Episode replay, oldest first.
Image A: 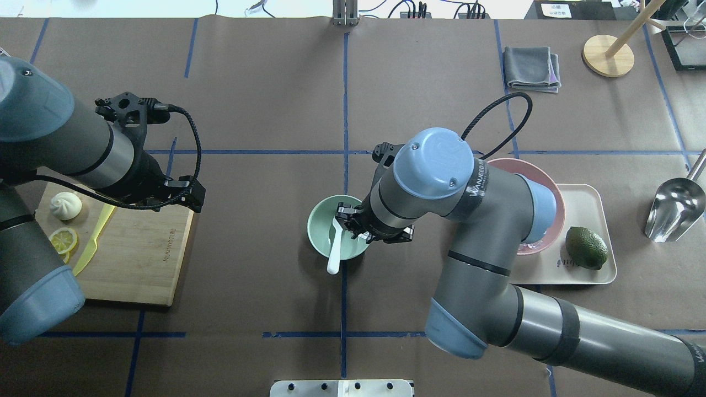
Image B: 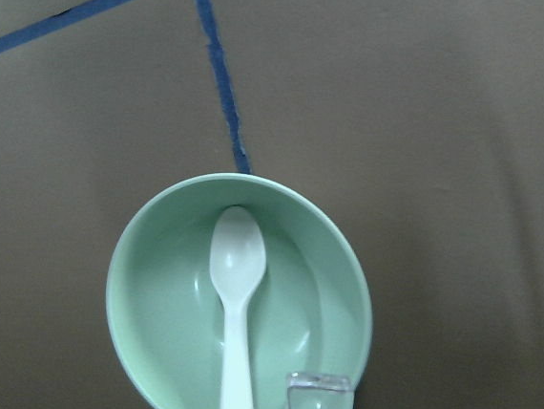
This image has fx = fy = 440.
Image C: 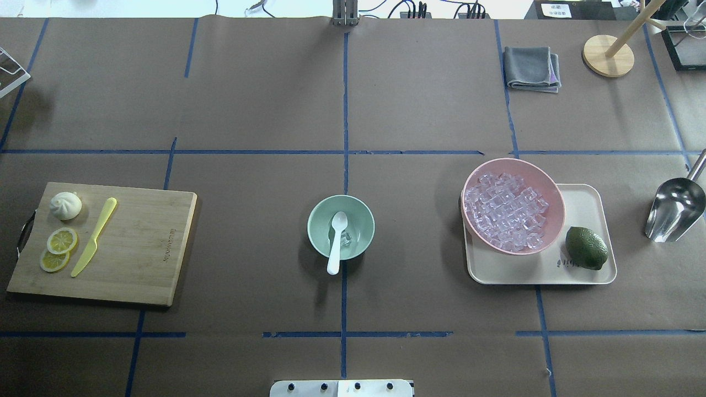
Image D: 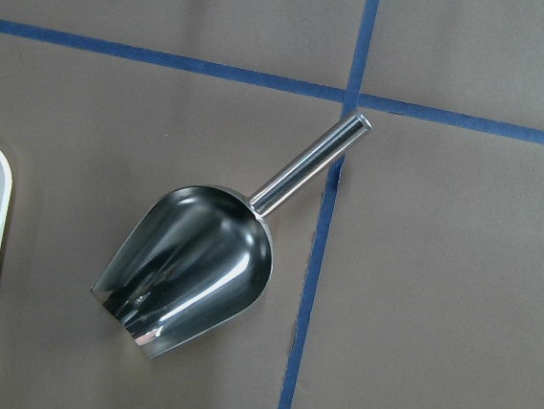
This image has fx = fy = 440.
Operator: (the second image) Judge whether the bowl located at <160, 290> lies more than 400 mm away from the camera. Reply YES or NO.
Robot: NO
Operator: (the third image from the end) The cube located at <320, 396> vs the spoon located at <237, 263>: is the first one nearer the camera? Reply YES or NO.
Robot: YES
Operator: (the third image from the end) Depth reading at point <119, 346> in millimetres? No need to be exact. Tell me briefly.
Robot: Point <119, 346> sits 236 mm from the camera.
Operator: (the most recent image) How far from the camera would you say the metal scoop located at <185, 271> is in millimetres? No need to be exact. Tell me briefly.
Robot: The range from the camera to the metal scoop located at <185, 271> is 319 mm.
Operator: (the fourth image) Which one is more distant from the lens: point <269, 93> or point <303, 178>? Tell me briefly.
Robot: From the camera's viewpoint, the farther of point <269, 93> and point <303, 178> is point <269, 93>.
